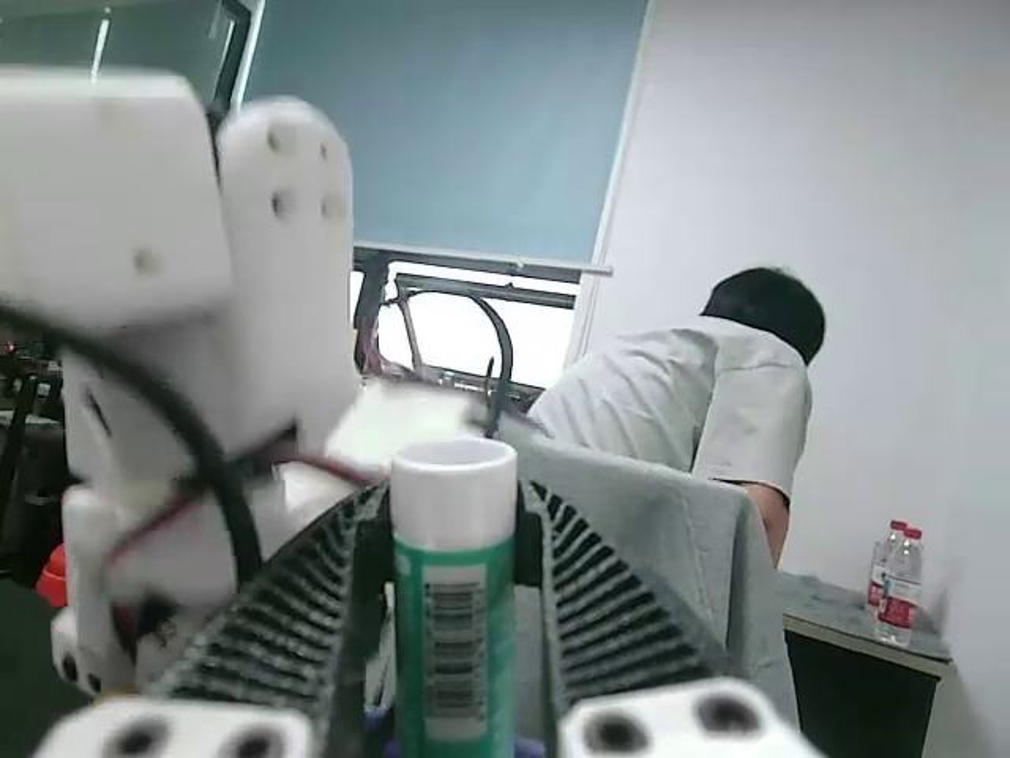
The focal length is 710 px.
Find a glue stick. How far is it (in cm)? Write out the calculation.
Pixel: (455, 616)
Edges: (395, 595), (512, 595)
Apparent span = 512 − 395 = 117 px
True span ≈ 2.0 cm
Distance = focal length × true span / apparent span = 710 × 2.0 / 117 = 12.1 cm
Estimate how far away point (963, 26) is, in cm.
196.7
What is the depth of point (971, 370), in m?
1.810
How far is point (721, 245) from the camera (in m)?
2.152
